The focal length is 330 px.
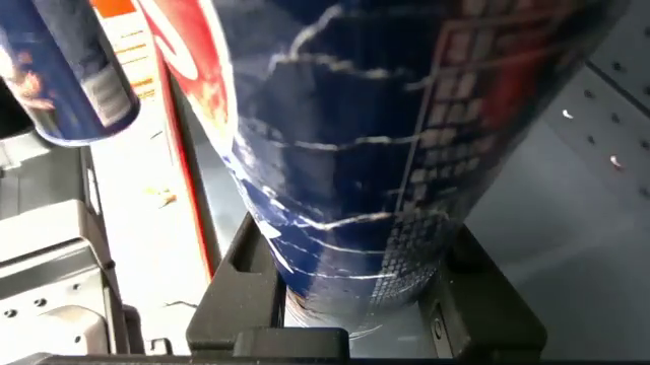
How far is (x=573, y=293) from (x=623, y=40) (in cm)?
17.1

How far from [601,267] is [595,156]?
0.09 metres

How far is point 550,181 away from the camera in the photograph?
0.856 feet

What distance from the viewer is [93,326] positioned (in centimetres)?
31.7

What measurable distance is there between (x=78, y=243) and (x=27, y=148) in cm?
13.9

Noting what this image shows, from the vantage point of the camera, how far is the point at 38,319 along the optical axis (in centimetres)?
31.4

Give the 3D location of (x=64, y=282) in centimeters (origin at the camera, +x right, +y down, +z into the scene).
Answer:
(-27.2, 10.7, 34.8)

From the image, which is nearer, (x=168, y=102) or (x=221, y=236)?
(x=221, y=236)

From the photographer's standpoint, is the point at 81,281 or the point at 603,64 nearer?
the point at 603,64

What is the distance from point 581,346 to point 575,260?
5.7 centimetres

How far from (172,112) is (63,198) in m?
0.19

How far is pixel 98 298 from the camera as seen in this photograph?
34.2 cm

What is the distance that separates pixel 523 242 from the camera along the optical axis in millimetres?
237

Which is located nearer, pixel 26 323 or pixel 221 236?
pixel 221 236

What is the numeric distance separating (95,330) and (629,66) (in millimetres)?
483

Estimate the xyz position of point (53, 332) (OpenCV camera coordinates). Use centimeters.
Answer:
(-24.8, 13.9, 30.4)

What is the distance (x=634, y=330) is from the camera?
20.6 centimetres

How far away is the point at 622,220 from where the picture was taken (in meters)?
0.24

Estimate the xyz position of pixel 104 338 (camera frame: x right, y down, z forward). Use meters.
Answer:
(-0.211, 0.152, 0.318)

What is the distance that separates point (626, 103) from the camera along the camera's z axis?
0.23 m

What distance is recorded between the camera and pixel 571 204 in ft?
0.82
